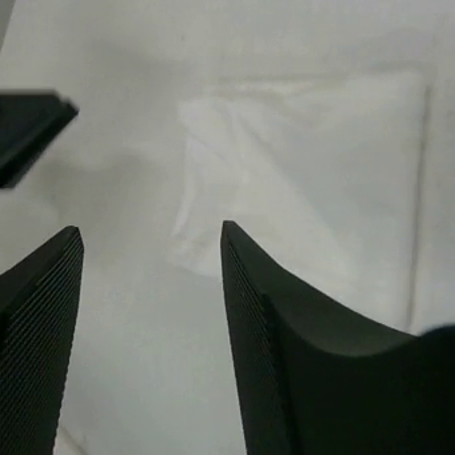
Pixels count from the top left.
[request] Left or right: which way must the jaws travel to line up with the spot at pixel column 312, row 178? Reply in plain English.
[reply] Relative to the gripper, the spot at pixel column 312, row 178 is on the right.
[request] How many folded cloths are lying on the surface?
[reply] One
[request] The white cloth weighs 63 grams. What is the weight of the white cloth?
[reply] The white cloth weighs 63 grams.
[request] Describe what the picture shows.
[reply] A folded white cloth lies on a pale surface, with the dark ridged fingers of a gripper in the foreground.
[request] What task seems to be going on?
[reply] Folding or picking up a cloth
